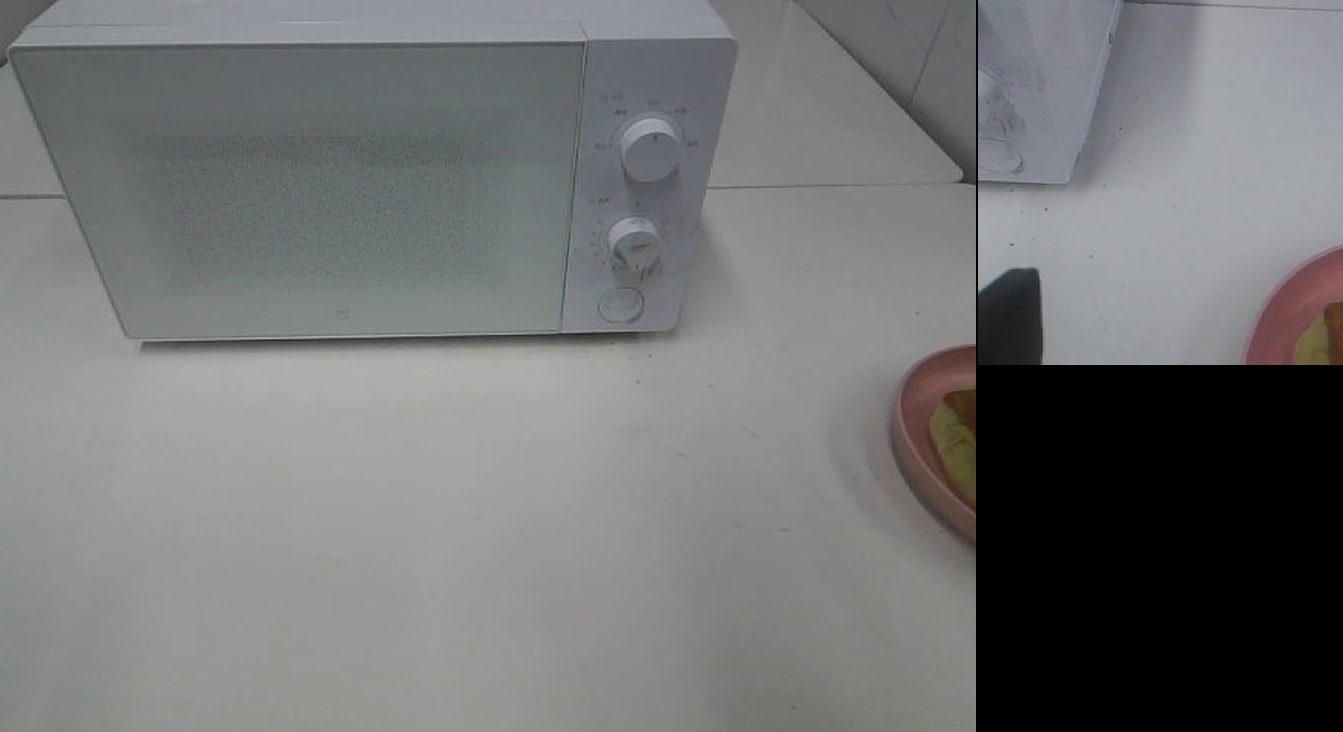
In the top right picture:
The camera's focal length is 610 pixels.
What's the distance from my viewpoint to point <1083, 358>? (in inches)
Roughly 15.1 inches from the viewpoint.
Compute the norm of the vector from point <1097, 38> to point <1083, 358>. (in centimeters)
Looks like 24.7 centimeters.
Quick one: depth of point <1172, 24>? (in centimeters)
Roughly 58.9 centimeters from the viewpoint.
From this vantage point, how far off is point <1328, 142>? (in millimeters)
Estimated at 484 millimeters.
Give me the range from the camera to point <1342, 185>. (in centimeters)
Point <1342, 185> sits about 45.6 centimeters away.
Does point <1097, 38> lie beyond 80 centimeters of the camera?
No.
